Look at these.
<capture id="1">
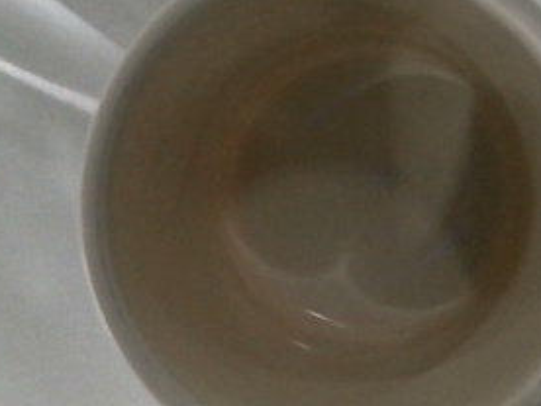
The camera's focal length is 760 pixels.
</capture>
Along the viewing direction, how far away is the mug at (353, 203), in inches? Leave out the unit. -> 8.1
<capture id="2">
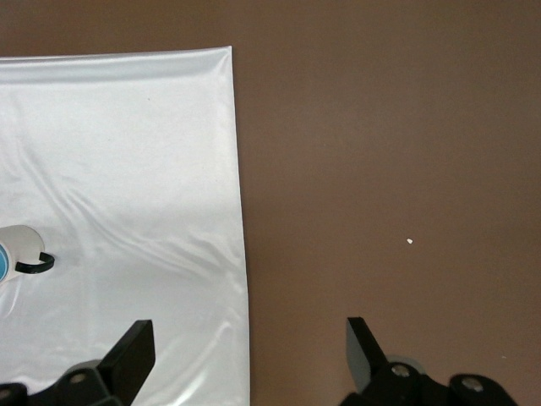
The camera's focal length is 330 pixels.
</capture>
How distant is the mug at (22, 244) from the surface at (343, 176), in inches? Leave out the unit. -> 21.7
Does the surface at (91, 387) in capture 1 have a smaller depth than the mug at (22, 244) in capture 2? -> Yes.
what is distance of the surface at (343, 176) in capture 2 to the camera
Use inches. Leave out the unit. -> 22.8
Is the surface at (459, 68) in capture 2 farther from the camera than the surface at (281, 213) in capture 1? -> Yes.
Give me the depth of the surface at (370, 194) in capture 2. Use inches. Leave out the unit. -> 22.9
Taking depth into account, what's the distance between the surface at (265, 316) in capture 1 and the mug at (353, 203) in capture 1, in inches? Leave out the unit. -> 1.5
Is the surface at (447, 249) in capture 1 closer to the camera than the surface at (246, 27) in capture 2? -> Yes.
